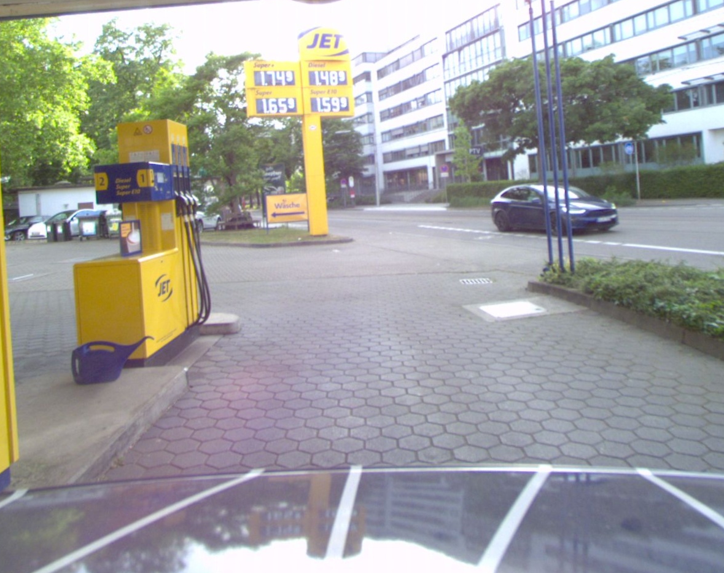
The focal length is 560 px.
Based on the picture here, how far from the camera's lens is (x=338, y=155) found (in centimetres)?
6195

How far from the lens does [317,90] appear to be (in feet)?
65.4

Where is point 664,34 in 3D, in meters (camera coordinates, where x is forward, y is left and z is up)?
(37.10, -21.46, 17.63)

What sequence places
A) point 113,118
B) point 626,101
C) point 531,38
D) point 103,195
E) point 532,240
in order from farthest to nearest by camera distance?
1. point 113,118
2. point 626,101
3. point 532,240
4. point 531,38
5. point 103,195

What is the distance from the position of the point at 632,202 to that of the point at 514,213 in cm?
1322

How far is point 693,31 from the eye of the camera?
35.3 meters

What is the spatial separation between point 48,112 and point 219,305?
33.9 metres

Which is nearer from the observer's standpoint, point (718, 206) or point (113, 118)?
point (718, 206)

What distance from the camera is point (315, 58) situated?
19601 mm

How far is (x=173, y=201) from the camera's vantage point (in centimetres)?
567

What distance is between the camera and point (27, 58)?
3313 centimetres

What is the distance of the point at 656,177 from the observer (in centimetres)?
3122

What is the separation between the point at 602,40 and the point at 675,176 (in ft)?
59.6

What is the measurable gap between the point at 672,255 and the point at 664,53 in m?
36.2

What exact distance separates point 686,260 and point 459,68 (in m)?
52.3

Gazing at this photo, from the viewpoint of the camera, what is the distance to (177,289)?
18.9 feet

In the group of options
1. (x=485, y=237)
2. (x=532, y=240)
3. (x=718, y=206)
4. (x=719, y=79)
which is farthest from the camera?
(x=719, y=79)

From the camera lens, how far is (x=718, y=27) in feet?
111

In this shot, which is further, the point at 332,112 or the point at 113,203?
the point at 332,112

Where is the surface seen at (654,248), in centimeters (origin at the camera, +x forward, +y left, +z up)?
(1372, -714, 97)

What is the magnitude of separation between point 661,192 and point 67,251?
30.4m

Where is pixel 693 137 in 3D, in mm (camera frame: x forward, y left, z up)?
(42222, -25805, 11579)

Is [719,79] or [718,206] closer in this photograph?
[718,206]
